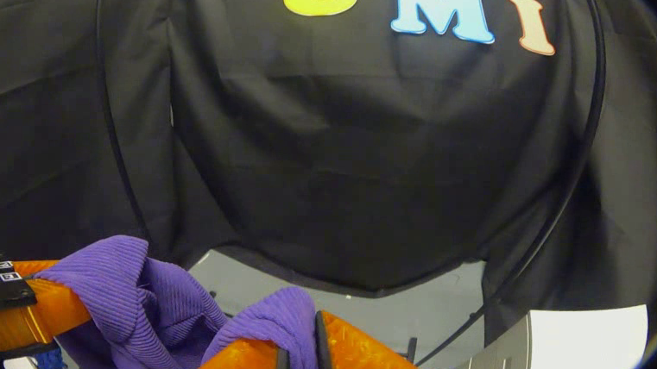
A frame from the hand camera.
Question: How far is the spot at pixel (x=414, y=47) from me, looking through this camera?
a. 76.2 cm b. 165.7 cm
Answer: a

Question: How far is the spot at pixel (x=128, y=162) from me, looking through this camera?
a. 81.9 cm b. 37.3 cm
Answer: a

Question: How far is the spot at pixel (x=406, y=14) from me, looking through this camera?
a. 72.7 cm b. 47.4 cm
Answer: a

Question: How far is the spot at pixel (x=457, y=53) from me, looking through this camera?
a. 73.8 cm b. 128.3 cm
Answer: a

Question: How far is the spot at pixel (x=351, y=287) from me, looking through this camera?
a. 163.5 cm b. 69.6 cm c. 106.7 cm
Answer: c

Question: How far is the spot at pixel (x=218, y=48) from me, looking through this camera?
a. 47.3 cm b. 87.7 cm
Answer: b

